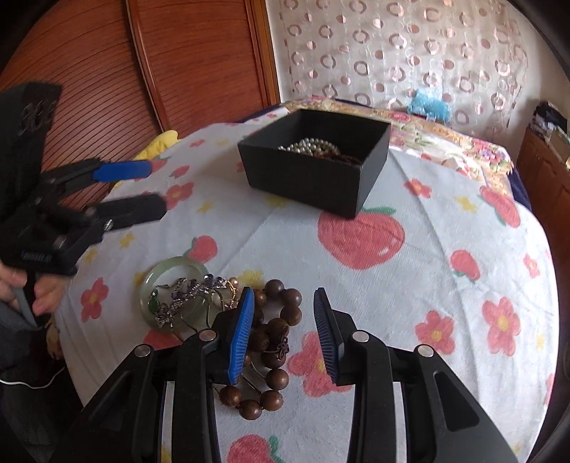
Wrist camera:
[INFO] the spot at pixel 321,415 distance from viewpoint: 98 mm.
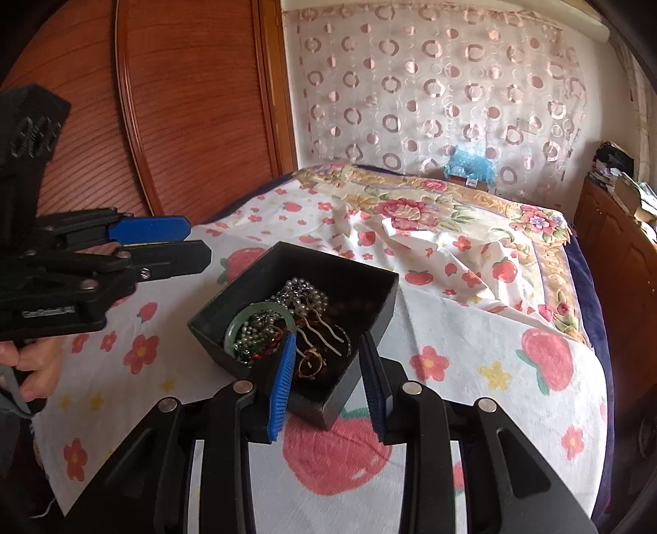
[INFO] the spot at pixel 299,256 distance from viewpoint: 250 mm.
